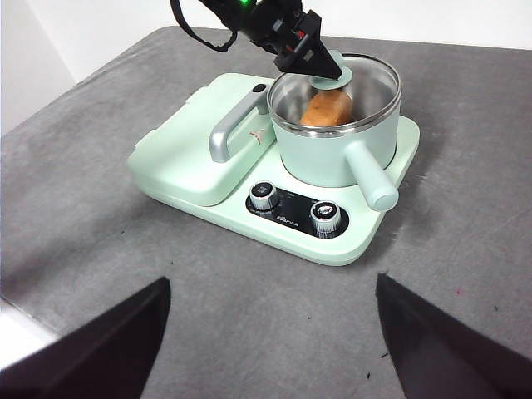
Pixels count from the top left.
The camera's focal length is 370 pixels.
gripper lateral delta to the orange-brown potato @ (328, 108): Right 2.6 in.
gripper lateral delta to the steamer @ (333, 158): Right 2.7 in.
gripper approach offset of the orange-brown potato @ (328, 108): 13.5 in.
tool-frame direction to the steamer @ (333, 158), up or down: Down.
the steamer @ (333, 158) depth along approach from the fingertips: 12.2 in.
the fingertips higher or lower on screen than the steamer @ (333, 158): Lower.
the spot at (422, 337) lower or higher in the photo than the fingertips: Lower.
